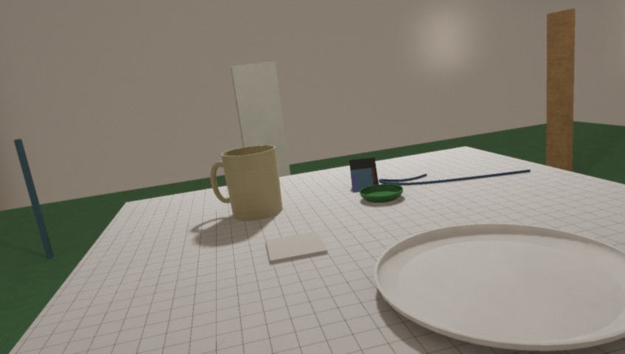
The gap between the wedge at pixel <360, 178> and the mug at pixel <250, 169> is 0.136 meters.
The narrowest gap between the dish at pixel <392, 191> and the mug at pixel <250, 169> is 0.135 meters.
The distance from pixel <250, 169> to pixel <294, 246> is 0.174 meters.
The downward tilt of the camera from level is 13°.
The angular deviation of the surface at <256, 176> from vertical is 1°.
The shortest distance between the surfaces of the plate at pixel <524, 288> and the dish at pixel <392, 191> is 0.176 meters.
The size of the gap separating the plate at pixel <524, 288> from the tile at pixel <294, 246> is 0.084 meters.
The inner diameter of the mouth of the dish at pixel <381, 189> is 0.071 meters.
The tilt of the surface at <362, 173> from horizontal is 49°.
